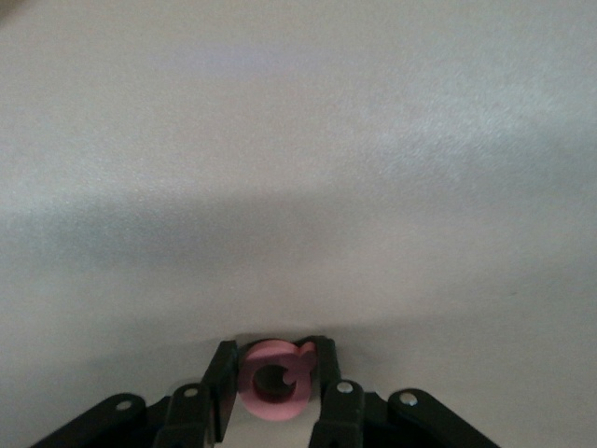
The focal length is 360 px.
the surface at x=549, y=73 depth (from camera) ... 14.2 centimetres
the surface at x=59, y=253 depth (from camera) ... 15.8 centimetres
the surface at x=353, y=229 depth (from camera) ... 15.2 centimetres
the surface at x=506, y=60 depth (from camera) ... 14.2 centimetres
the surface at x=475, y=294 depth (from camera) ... 15.4 centimetres
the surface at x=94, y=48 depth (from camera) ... 14.7 centimetres
